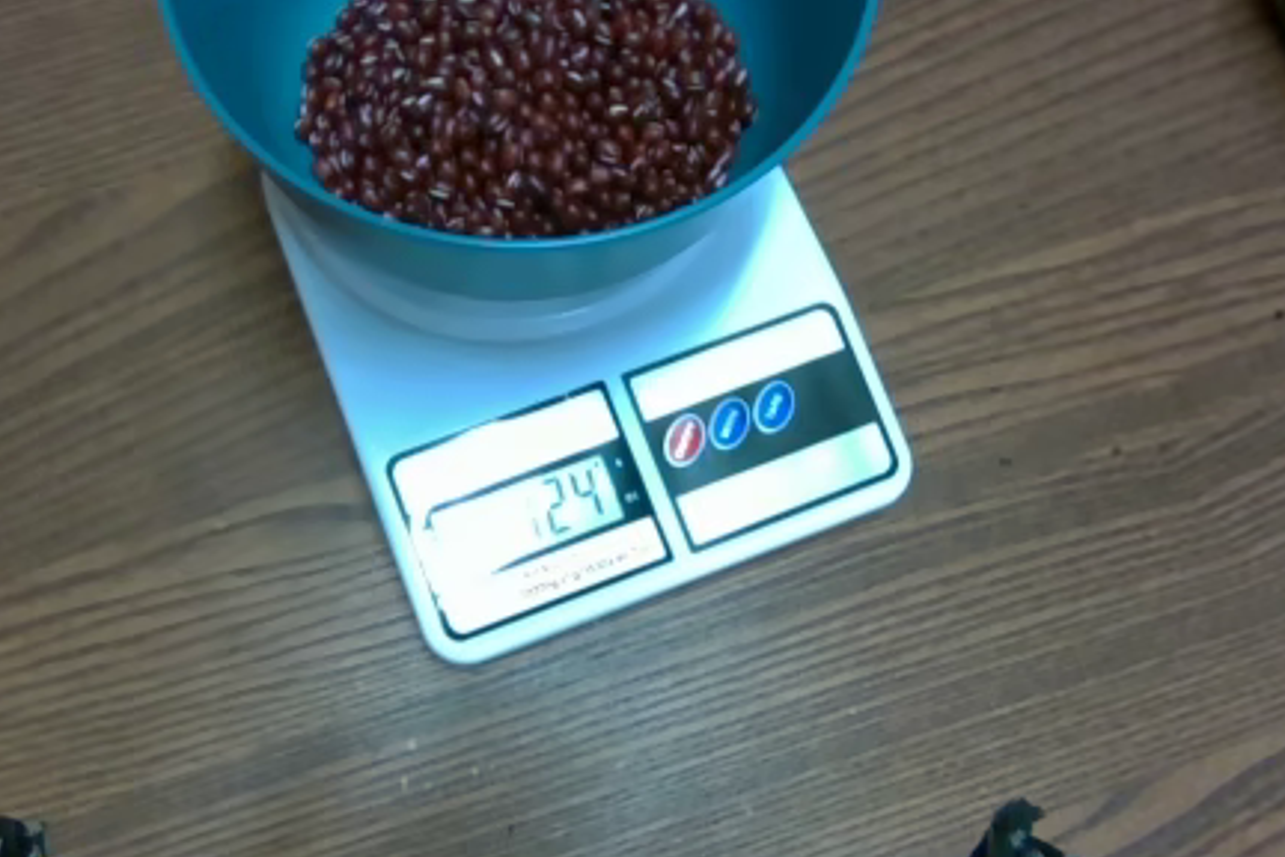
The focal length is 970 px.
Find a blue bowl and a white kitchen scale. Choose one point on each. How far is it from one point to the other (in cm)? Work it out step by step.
Blue bowl: pixel (465, 269), depth ≈ 22.5 cm
White kitchen scale: pixel (617, 438), depth ≈ 28.0 cm
Offset across the image ≈ 5.3 cm
Depth offset = 28.0 - 22.5 = 5.5 cm
Total distance = sqrt(offset across the image^2 + depth offset^2) = sqrt(5.3^2 + 5.5^2) = 7.6 cm
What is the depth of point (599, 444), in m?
0.279
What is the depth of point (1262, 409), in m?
0.305
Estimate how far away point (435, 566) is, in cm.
27.2
